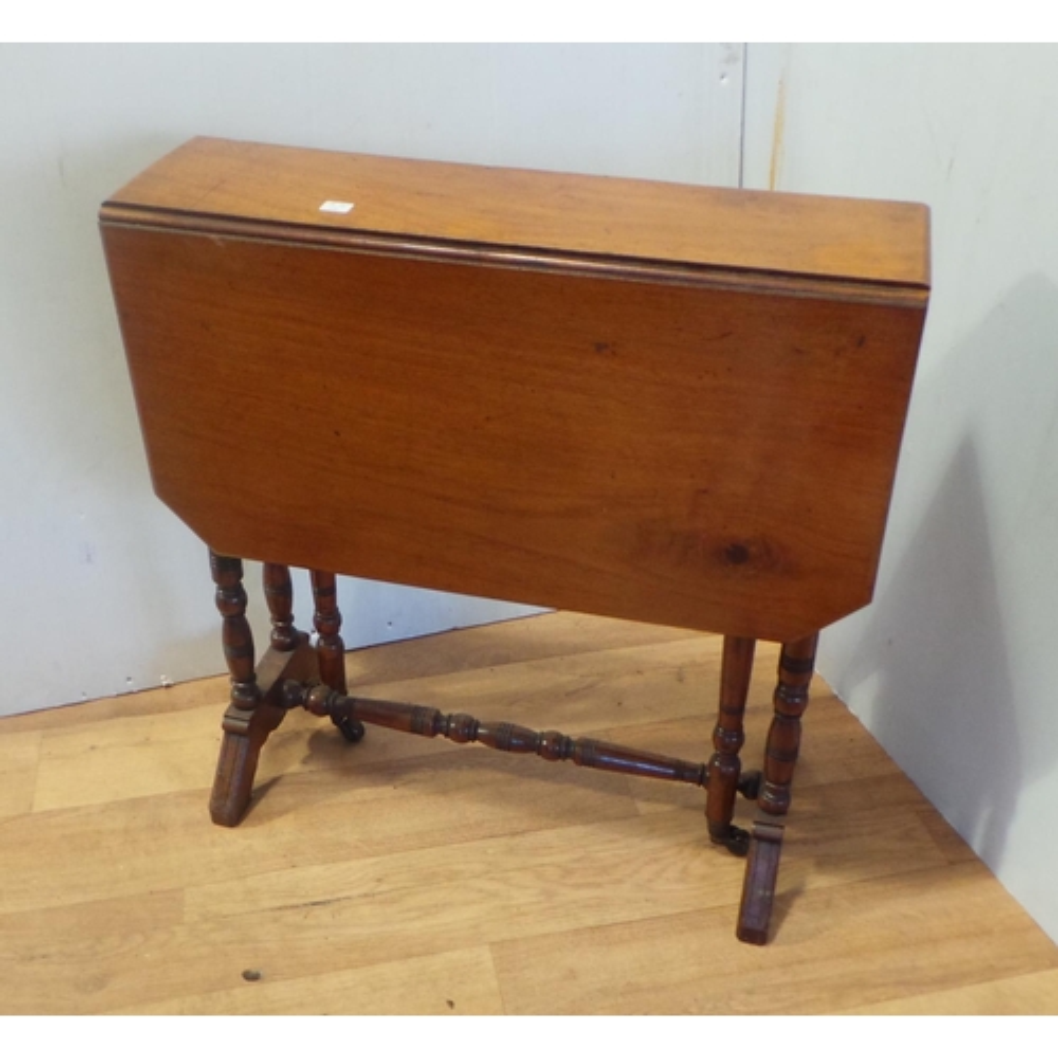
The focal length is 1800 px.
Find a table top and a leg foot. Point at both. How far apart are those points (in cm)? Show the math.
Table top: at (530, 214), depth ≈ 161.5 cm
Leg foot: at (760, 883), depth ≈ 180.8 cm
Difference across the image ≈ 68.0 cm
Depth difference = 180.8 - 161.5 = 19.3 cm
Straight-line distance = √(difference across the image² + depth difference²) = √(68.0² + 19.3²) = 70.7 cm
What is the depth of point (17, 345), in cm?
189.1
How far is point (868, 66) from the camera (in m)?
1.843
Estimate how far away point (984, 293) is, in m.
1.757
